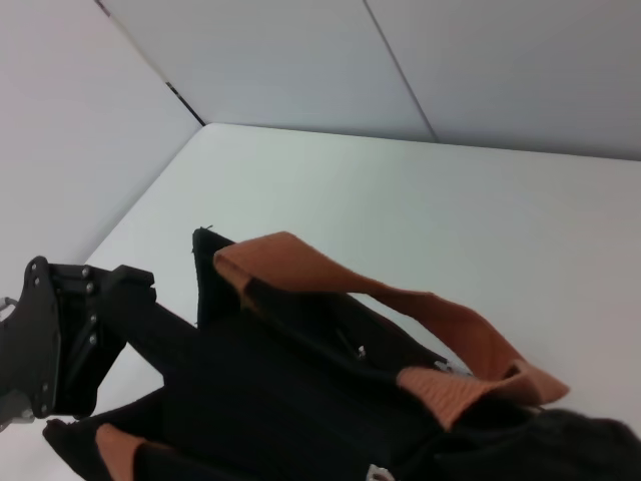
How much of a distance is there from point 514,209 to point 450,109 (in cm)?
11.7

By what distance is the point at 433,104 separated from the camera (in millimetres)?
550

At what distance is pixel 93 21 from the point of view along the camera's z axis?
0.748 m

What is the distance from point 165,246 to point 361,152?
263 mm

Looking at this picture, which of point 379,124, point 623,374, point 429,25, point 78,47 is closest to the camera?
point 623,374

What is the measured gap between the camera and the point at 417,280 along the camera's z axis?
1.608 feet

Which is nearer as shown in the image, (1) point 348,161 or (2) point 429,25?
(2) point 429,25

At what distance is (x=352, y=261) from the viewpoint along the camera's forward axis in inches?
21.39

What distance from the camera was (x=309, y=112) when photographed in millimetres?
686

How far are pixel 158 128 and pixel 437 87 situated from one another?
452 mm

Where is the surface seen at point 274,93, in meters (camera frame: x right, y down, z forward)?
(-0.060, -0.169, 0.692)

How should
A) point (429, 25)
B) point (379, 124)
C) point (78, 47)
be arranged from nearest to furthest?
1. point (429, 25)
2. point (379, 124)
3. point (78, 47)

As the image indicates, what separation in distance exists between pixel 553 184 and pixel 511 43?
4.54 inches

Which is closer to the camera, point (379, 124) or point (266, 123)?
point (379, 124)

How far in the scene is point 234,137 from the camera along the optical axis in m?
0.804

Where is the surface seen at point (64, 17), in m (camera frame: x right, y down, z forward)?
(-0.310, -0.265, 0.724)

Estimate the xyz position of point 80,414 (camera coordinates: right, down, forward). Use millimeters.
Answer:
(-121, 85, 300)

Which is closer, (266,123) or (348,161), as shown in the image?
(348,161)

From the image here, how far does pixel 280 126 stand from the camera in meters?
0.756

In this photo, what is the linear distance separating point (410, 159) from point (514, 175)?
0.379ft

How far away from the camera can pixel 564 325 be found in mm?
400

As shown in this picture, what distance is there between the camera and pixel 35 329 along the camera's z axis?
30.3cm

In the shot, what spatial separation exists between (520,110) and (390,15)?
12.9 cm
